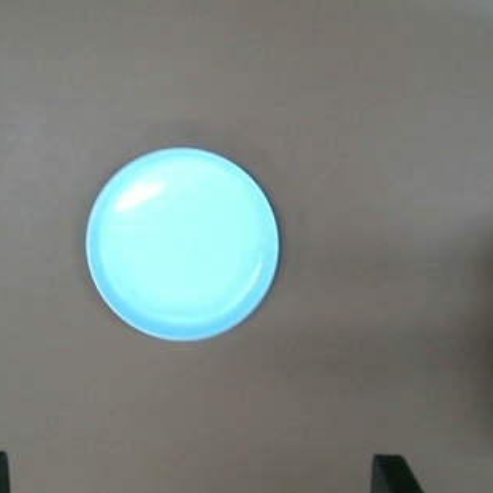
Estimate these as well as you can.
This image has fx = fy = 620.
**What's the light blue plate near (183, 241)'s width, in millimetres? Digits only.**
187

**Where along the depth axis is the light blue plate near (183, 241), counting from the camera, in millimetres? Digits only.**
606

